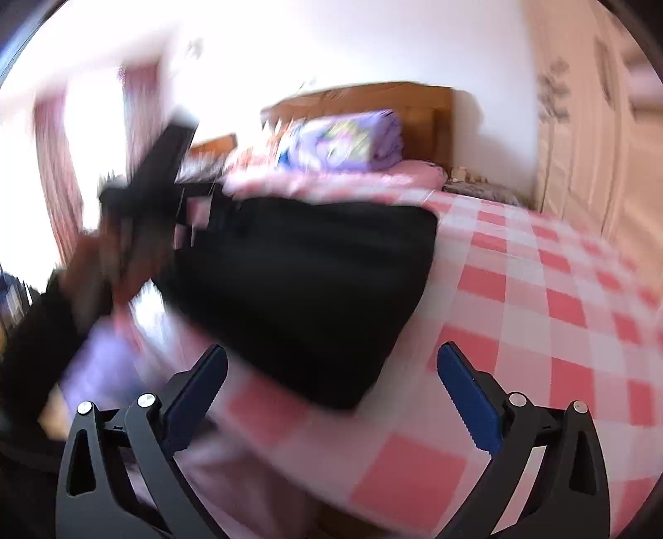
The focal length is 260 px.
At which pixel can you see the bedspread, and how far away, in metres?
[517, 311], 0.218 metres

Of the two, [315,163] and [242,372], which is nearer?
[242,372]

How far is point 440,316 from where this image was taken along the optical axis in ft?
0.761

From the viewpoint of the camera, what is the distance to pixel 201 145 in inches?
116.22

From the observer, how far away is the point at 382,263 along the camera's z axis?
0.791 ft

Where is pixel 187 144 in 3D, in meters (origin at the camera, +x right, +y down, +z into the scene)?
(-0.147, -0.133, 0.203)

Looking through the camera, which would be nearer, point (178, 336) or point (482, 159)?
point (178, 336)

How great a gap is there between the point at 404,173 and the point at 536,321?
47.49 inches

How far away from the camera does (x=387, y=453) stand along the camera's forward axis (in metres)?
0.132

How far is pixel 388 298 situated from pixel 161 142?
0.821 feet

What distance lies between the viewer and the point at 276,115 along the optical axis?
6.674 ft

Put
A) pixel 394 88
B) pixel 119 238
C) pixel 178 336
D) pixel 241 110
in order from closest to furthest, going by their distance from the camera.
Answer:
pixel 119 238 → pixel 178 336 → pixel 394 88 → pixel 241 110

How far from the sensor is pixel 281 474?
128mm

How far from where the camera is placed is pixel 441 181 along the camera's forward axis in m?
1.331

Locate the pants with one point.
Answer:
(298,290)

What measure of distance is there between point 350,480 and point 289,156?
5.242 ft

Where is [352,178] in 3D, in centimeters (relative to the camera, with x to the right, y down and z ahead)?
(8.7, -46.6, 116.9)

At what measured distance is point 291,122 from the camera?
196.6 cm

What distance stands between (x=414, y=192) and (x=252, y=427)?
22.07 inches
